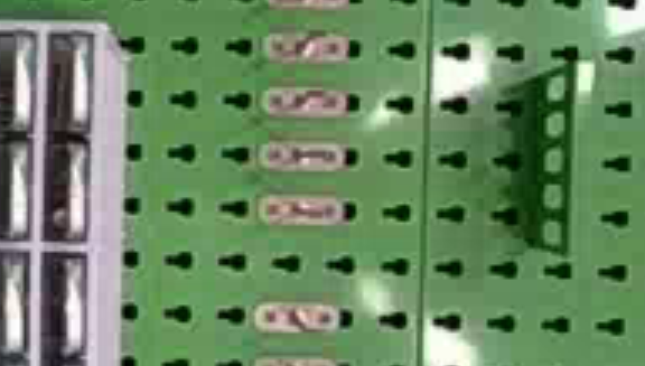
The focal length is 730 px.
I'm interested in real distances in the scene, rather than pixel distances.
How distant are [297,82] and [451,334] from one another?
29.8 cm

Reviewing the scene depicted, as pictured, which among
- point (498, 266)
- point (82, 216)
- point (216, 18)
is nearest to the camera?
point (82, 216)

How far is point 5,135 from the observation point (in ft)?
1.81

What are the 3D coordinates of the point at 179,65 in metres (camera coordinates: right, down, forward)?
(-0.146, -0.120, 0.728)

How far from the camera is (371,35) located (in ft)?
2.48

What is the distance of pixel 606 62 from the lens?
78.8 centimetres

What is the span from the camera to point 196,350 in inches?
28.77

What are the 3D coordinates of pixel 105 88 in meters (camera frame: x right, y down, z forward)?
(-0.178, -0.078, 0.576)

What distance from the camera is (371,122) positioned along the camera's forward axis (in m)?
0.76

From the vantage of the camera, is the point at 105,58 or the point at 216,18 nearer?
the point at 105,58

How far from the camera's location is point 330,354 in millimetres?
750

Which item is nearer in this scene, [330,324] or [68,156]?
[68,156]

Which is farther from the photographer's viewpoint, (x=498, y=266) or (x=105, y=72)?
(x=498, y=266)

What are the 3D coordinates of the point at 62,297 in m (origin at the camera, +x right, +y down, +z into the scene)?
(-0.208, 0.092, 0.556)

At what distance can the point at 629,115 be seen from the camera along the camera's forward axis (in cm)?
79.4

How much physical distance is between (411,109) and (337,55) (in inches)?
3.94

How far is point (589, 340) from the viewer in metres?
0.79

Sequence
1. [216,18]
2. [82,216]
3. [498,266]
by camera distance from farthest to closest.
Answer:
[498,266] > [216,18] > [82,216]

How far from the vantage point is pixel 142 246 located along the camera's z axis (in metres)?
0.72

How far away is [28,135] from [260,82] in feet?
0.86

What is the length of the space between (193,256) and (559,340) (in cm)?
37.8

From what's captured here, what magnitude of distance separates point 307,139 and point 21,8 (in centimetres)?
32.4

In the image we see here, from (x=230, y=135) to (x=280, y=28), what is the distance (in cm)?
12.0
